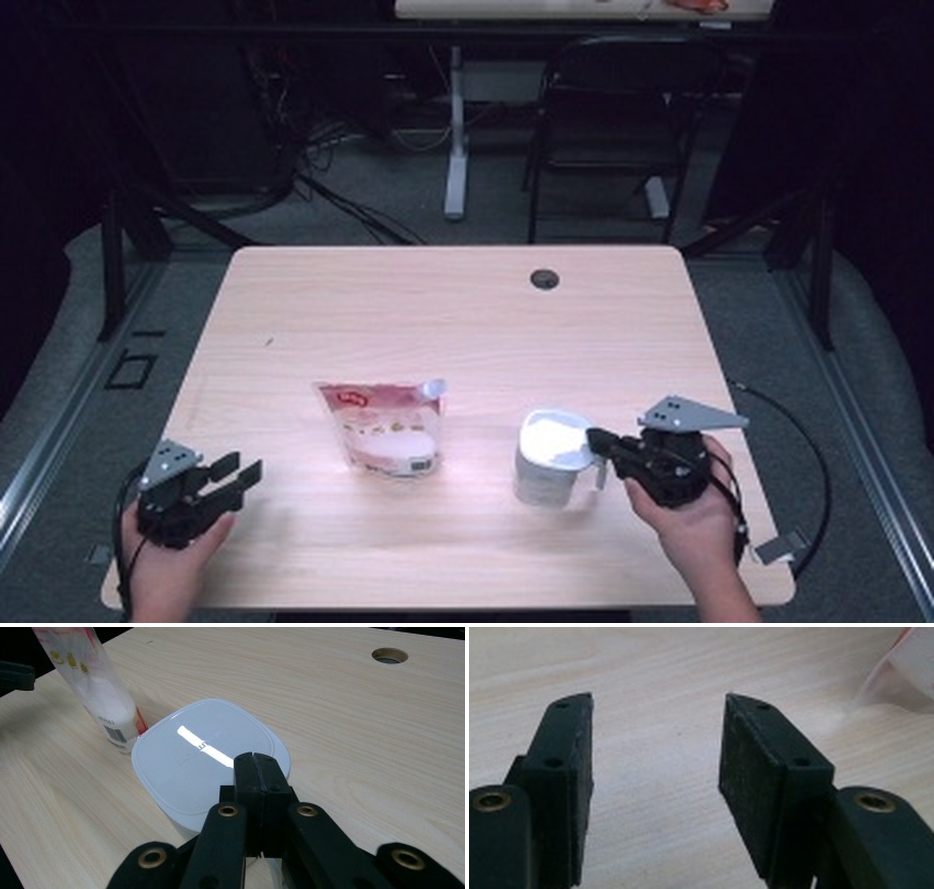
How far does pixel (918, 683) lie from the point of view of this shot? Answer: 19.3 centimetres from the camera.
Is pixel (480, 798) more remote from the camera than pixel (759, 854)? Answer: No.
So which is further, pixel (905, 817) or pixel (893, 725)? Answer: The farther one is pixel (893, 725).
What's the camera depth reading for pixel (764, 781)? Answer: The depth is 9.1 centimetres.
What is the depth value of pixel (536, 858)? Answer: The depth is 7.3 centimetres.
